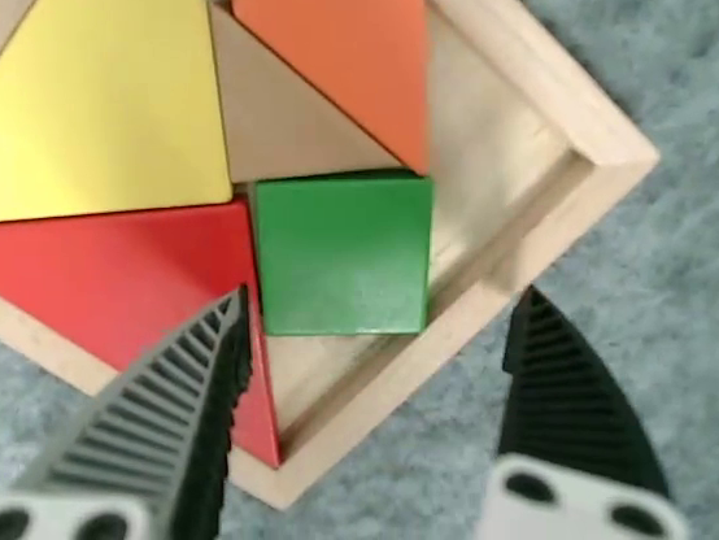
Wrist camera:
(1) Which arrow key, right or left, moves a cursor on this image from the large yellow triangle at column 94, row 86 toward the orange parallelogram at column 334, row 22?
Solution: right
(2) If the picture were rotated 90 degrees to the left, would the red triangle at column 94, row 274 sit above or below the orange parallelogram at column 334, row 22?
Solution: below
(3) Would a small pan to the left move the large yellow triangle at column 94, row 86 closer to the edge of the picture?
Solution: no
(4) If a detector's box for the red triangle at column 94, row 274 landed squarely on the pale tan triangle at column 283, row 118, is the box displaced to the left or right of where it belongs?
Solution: right
